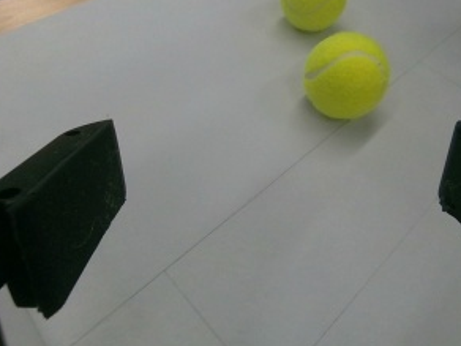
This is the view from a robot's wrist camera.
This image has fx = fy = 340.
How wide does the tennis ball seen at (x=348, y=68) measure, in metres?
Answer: 0.062
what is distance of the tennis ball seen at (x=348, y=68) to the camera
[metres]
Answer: 0.242
